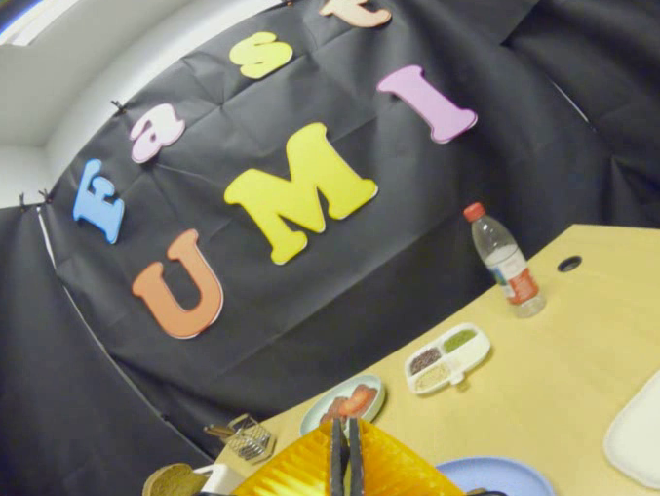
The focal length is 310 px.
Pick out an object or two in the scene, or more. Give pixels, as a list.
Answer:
- white toaster [213,482]
- pale wooden table [633,314]

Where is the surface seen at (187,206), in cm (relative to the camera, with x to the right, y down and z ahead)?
(-44.7, -15.8, 90.9)

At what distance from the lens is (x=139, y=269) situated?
91.6 cm

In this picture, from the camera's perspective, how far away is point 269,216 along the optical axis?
880 mm

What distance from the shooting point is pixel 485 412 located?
12.56 inches

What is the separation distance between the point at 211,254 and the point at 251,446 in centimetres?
61.9

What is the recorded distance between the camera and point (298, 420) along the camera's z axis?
2.149 feet

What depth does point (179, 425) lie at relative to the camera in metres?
0.839

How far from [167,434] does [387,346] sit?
84.9cm

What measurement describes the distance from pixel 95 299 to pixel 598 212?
5.719ft

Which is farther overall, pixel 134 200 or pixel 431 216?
pixel 134 200

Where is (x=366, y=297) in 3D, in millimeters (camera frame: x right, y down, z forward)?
(97, 152, 838)

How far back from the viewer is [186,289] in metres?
0.901

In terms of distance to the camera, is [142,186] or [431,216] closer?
[431,216]

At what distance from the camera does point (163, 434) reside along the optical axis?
78.0cm

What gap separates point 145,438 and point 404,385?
89.7 centimetres

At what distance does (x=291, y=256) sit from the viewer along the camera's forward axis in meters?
0.873

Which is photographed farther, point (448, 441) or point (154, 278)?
point (154, 278)
